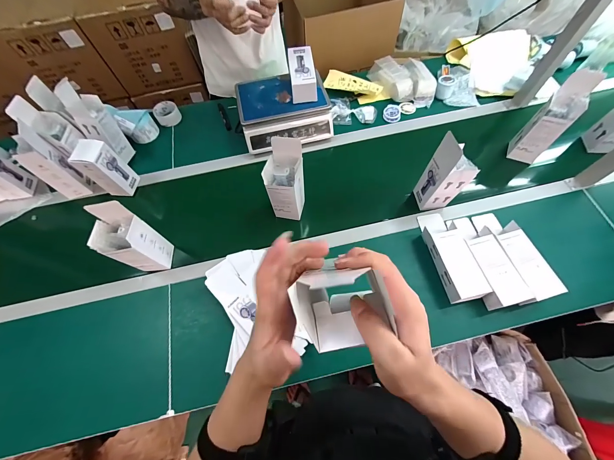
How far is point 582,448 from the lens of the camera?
0.791 meters

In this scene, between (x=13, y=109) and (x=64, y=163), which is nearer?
(x=13, y=109)

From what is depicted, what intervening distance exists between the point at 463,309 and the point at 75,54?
5.795ft

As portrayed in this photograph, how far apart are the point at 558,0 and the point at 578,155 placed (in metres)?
1.402

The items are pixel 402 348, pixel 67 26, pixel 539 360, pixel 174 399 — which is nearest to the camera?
pixel 402 348

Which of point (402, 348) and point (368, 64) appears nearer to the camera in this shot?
point (402, 348)

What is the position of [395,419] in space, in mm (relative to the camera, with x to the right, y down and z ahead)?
(127, 271, 383)

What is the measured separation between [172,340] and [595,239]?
3.745ft

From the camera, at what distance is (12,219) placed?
829 millimetres

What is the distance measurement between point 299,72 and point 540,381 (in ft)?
4.176

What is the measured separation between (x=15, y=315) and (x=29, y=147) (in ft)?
1.510

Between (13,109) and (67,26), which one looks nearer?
(13,109)

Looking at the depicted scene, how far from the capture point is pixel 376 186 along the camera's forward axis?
2.850 ft

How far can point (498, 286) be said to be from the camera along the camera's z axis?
1.977ft

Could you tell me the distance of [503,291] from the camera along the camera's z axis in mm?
597

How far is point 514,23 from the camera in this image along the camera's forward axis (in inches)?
65.68

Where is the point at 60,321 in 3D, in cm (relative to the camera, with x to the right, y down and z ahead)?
(-75.6, 28.1, 82.1)

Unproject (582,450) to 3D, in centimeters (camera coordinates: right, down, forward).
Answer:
(81.4, 65.3, 79.1)

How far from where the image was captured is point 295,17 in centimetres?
104.5

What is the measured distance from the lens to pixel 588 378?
1.202 m

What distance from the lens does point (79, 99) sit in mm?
760

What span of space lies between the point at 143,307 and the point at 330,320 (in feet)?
2.961

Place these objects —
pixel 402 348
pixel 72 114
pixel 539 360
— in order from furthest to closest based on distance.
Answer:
1. pixel 539 360
2. pixel 72 114
3. pixel 402 348
